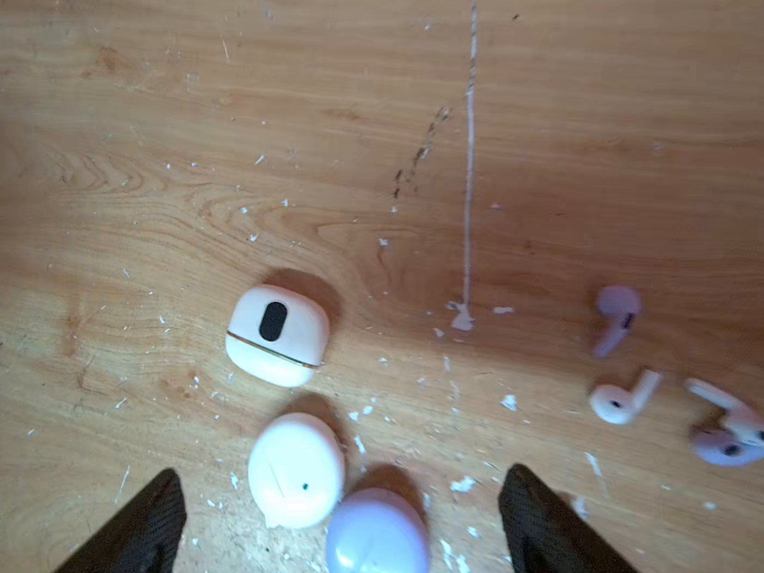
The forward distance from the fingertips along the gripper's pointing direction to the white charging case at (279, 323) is 10 centimetres.
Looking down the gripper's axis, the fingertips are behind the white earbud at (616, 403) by 6 centimetres.
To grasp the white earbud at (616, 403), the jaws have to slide right.
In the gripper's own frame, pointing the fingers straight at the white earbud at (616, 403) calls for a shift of 13 centimetres right and 4 centimetres down.
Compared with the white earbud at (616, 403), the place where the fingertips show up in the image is lower.
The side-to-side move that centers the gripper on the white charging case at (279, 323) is 3 centimetres left.
